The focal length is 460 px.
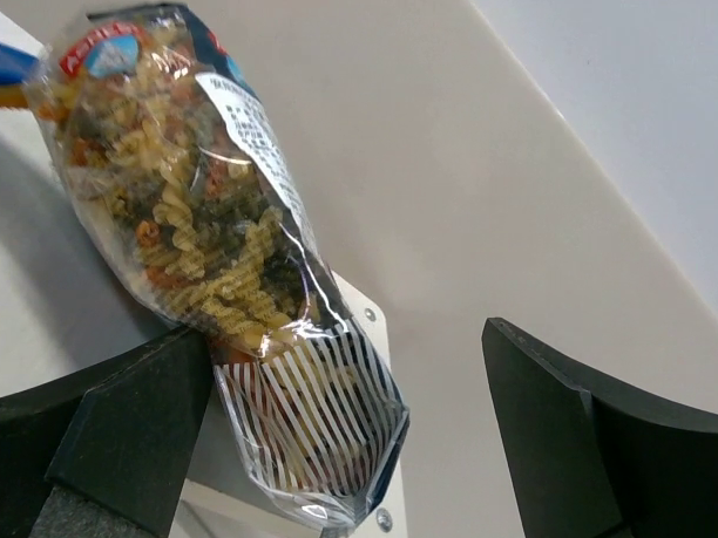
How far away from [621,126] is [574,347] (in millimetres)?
170

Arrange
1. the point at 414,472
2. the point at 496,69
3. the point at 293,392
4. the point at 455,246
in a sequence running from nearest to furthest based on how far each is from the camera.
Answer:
the point at 293,392
the point at 496,69
the point at 455,246
the point at 414,472

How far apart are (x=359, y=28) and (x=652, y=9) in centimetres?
20.6

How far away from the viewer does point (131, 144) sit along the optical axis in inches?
4.80

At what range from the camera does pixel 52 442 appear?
0.073 meters

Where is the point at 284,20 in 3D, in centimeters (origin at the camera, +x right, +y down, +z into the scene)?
(-5.8, -19.5, 35.9)

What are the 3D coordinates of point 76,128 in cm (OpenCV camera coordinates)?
(-7.8, -3.9, 12.8)

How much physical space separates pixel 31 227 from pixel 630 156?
36.6cm

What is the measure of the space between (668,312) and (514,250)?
122mm

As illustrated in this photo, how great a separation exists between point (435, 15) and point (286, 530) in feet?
1.099

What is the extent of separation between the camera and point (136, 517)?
0.323 feet

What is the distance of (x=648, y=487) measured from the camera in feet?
0.201

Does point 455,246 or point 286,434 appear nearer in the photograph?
point 286,434

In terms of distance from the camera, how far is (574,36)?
1.054 ft

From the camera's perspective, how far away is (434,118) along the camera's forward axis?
0.348 m

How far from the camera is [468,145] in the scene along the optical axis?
34.6 cm

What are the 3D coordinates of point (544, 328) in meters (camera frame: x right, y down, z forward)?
(0.149, 0.048, 0.364)

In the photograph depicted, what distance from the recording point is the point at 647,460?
6.1 cm

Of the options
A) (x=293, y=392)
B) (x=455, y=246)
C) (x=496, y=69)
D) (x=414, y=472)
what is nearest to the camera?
(x=293, y=392)

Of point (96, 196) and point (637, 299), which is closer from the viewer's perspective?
point (96, 196)

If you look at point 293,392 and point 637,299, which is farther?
point 637,299

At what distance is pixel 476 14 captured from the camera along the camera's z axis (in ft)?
1.058

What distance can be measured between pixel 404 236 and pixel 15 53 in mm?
272
